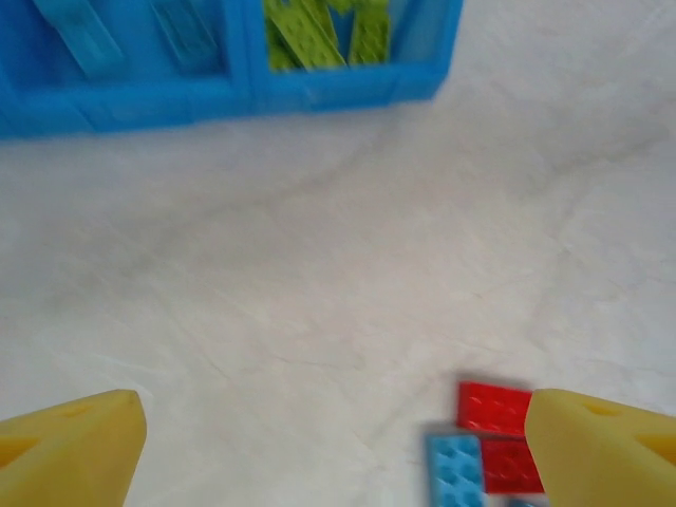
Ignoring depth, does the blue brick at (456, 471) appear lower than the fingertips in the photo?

Yes.

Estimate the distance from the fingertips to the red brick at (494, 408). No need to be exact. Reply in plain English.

Distance from the fingertips to the red brick at (494, 408): 9 in.

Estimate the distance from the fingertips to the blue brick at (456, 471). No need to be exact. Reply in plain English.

Distance from the fingertips to the blue brick at (456, 471): 9 in.

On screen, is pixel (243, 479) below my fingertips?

Yes.

